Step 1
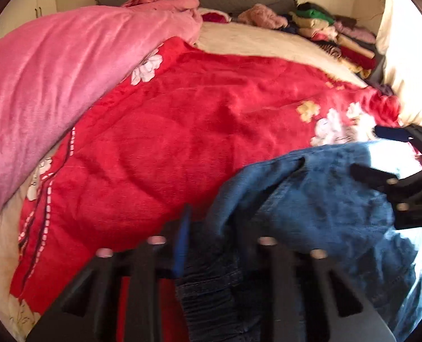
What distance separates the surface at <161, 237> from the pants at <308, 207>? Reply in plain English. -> About 10.3 centimeters.
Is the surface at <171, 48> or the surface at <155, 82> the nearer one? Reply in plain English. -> The surface at <155, 82> sits closer.
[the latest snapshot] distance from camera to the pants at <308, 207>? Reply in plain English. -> Depth: 11.2 centimeters.
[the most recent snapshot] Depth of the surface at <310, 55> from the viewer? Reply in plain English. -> Estimated at 60.4 centimeters.
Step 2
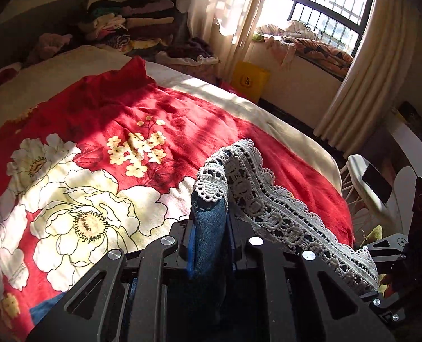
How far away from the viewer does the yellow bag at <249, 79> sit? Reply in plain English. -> Somewhere near 133.8 centimeters.
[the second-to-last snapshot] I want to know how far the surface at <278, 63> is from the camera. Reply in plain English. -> About 29.3 centimeters from the camera.
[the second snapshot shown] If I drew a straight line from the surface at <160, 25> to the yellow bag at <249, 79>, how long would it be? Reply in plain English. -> Around 100.1 centimeters, point to point.
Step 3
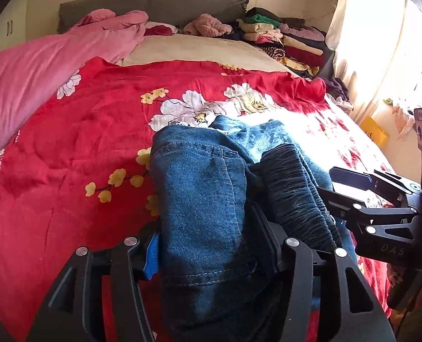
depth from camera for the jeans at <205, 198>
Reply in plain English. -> Close to 10.3 centimeters.
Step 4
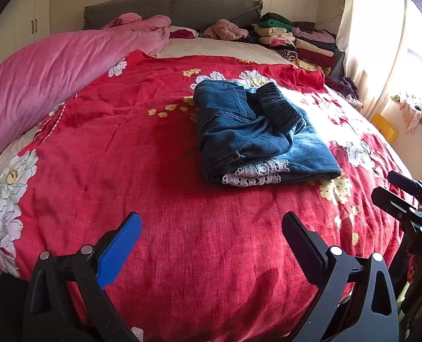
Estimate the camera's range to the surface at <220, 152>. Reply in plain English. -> Maybe 15.1 centimeters.
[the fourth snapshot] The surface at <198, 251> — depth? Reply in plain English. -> Roughly 13.7 centimeters.
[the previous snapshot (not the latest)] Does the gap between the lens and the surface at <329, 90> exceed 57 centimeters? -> yes
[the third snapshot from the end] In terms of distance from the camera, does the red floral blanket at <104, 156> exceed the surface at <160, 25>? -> no
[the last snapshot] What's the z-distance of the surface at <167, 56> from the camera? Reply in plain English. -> The surface at <167, 56> sits about 65.8 centimeters away.
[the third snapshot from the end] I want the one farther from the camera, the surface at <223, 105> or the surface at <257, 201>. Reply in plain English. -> The surface at <223, 105>, by depth.
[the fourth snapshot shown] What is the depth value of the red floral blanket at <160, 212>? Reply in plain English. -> 15.5 centimeters.
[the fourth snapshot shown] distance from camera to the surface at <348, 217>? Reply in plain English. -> Somewhere near 16.8 centimeters.
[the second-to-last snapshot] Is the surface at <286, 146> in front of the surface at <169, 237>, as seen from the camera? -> no
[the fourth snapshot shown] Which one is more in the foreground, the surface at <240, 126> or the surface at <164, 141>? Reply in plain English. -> The surface at <240, 126>.
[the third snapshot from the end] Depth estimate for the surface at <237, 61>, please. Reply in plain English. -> Roughly 129.9 centimeters.
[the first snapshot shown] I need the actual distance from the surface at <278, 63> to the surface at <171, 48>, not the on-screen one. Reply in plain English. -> It's about 22.9 centimeters.
